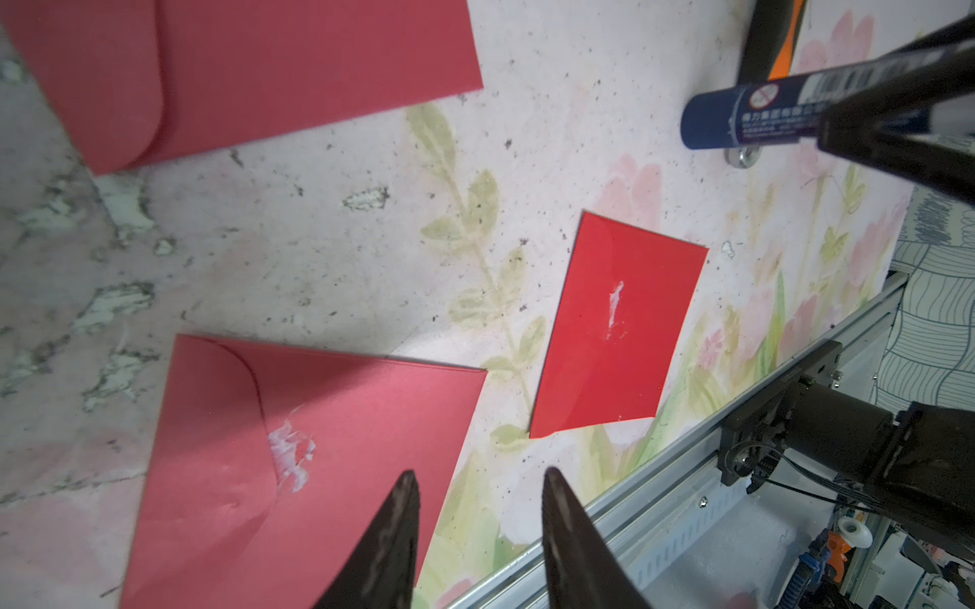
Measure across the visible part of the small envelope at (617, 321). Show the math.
Actual size ≈ 11.0 cm
Edge pixels: (586, 427), (645, 230)
Apparent size = √((645 - 586)² + (427 - 230)²) = 206 px
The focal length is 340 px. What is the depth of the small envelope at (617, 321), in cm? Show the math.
Depth = focal length × actual size / apparent size = 340 × 11.0 / 206 = 18.2 cm
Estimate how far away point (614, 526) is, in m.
0.248
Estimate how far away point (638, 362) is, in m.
0.210
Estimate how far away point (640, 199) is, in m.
0.175
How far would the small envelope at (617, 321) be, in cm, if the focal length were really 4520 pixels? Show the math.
Depth = focal length × actual size / apparent size = 4520 × 11.0 / 206 = 241.4 cm
